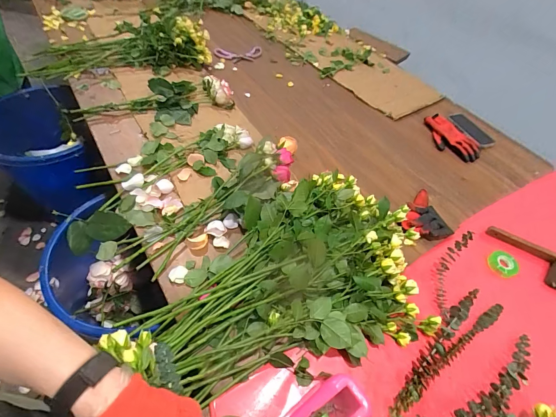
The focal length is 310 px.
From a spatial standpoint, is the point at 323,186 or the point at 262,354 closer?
the point at 262,354

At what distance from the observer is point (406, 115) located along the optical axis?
1.041 m

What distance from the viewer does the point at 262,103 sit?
1132 millimetres

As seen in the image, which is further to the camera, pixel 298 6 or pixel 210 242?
pixel 298 6

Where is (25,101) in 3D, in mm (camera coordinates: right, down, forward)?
(-1223, -518, 1508)

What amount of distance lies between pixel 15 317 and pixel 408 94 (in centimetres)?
118.9

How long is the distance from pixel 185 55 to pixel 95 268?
0.857m

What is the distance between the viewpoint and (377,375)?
553 mm

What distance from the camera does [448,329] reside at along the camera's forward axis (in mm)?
599

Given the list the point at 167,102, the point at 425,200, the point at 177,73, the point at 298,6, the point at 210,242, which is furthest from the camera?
the point at 298,6

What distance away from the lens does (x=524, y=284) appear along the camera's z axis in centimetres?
70.0

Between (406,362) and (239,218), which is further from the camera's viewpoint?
(239,218)

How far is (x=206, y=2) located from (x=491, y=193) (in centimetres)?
173.2

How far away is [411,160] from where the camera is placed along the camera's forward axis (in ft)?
2.992

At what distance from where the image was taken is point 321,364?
0.553 meters

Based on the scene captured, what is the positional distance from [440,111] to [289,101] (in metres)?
0.510

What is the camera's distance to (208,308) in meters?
0.575

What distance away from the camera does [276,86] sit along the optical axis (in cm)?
118.2

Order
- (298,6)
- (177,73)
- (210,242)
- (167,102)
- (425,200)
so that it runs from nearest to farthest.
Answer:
1. (210,242)
2. (425,200)
3. (167,102)
4. (177,73)
5. (298,6)

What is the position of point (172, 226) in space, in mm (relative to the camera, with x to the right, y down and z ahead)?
(-242, 42, 716)

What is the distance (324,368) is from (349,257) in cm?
20.9

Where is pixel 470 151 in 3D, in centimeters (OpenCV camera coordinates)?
(58.6, -17.5, 95.0)

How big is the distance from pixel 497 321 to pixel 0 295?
0.798m
